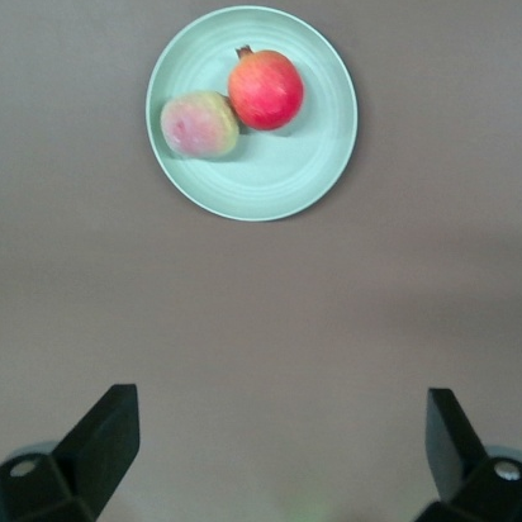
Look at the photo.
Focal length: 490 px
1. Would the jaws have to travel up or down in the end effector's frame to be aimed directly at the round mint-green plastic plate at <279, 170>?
up
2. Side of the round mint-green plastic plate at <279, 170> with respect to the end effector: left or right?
left
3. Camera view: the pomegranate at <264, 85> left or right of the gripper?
left
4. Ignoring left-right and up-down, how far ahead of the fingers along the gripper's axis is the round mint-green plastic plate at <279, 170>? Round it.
approximately 40 cm
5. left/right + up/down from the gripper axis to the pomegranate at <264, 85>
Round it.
4 cm left and 15 cm up
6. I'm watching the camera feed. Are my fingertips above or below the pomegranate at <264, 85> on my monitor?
below
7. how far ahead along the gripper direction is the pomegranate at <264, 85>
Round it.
approximately 33 cm
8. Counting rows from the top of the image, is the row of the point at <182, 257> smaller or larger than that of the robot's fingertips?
smaller
